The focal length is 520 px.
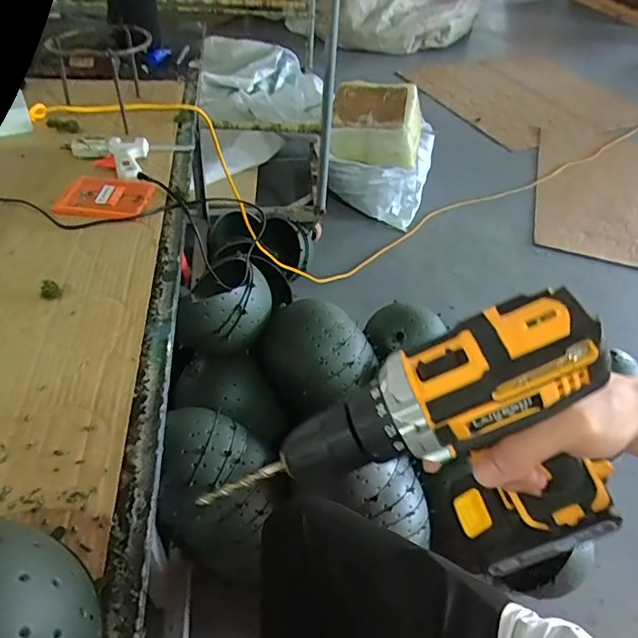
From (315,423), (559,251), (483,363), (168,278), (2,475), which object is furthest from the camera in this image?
(559,251)

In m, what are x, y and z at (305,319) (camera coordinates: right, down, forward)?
(-0.028, 0.001, 1.056)

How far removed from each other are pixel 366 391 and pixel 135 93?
102.3cm

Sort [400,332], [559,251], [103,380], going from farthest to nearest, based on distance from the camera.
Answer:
1. [559,251]
2. [400,332]
3. [103,380]

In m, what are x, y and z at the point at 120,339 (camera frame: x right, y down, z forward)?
(-0.219, 0.023, 0.571)

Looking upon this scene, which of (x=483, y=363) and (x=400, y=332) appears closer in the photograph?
(x=483, y=363)

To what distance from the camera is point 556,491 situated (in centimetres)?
35.2

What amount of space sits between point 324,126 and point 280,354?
3.393 ft

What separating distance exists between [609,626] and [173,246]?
46.13 inches

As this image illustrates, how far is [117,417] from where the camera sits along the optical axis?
49.8 centimetres

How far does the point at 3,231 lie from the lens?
71.0cm

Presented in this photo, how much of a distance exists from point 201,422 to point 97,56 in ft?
2.76

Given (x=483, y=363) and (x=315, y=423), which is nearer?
(x=483, y=363)

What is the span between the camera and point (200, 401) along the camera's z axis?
109.0cm

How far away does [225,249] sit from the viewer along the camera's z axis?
5.545 ft

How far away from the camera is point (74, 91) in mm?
1160

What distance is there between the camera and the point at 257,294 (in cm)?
103.3

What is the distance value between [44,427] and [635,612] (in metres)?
1.21

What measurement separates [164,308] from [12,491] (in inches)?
9.88

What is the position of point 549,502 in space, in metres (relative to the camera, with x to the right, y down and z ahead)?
(0.158, 0.126, 0.353)

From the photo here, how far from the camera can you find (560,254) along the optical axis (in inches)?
79.04

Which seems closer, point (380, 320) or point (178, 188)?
point (178, 188)

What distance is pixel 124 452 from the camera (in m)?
0.47
